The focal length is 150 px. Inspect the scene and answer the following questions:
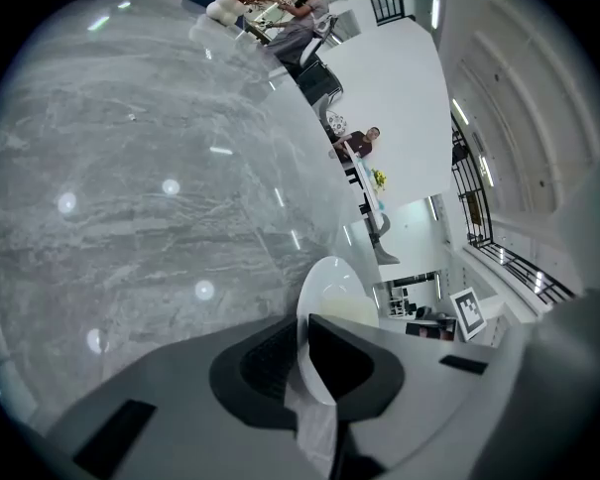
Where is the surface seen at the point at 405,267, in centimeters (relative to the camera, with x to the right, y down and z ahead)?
(356.2, 92.0, 441.8)

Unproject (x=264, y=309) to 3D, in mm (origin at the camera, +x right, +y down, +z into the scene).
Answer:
(-24, 46, 92)

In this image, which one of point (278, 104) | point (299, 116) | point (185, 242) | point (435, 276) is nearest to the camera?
point (185, 242)

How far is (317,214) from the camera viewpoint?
19.5 cm

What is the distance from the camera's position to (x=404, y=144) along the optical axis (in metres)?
2.019

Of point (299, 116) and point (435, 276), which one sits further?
point (435, 276)

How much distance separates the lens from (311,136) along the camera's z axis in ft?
0.973

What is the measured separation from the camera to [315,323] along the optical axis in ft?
0.305

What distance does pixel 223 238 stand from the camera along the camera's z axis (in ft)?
0.275

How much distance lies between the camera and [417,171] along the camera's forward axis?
207.9cm

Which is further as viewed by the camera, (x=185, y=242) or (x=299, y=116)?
(x=299, y=116)

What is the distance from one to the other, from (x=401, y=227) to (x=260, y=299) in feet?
17.149

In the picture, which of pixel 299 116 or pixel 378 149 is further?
pixel 378 149

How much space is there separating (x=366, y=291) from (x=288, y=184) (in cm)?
24.4

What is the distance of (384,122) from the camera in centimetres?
203.0

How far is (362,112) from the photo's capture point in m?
2.132

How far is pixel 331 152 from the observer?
0.412 metres

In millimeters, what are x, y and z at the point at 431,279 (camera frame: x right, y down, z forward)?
(4453, 1316, 3991)

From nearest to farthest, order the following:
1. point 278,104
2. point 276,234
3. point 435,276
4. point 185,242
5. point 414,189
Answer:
point 185,242
point 276,234
point 278,104
point 414,189
point 435,276

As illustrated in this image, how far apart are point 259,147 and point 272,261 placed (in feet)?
0.376

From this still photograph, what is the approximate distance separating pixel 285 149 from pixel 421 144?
310.1cm

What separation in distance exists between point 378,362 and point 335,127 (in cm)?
318.3

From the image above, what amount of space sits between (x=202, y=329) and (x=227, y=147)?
12.6 centimetres
